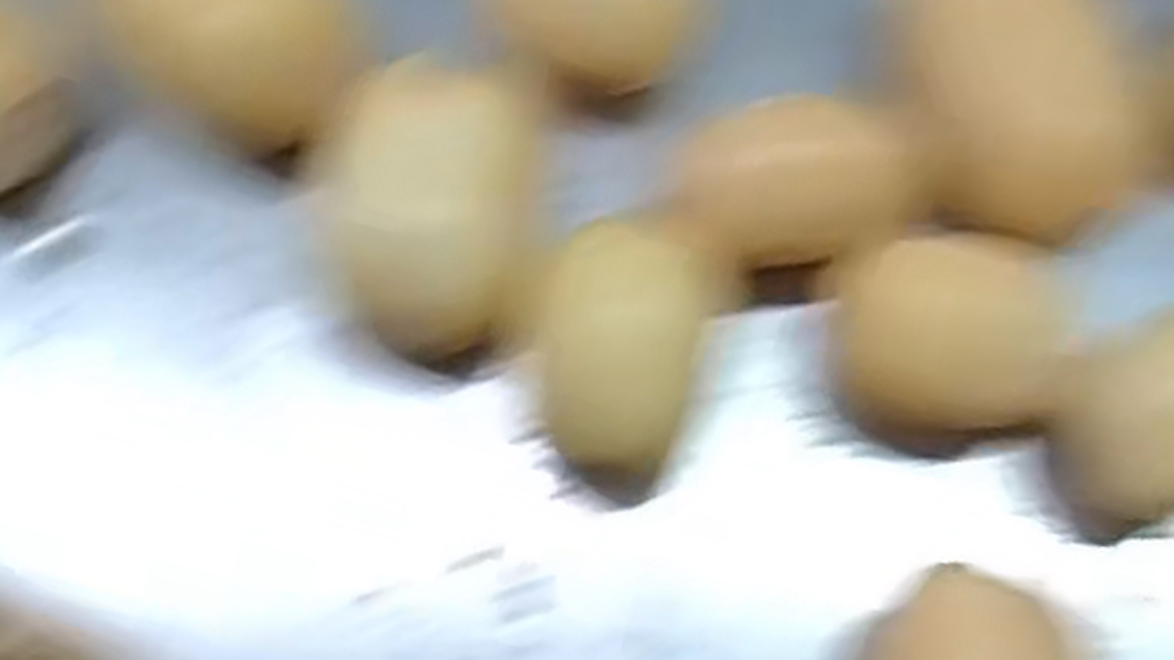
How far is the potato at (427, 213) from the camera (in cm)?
53.2
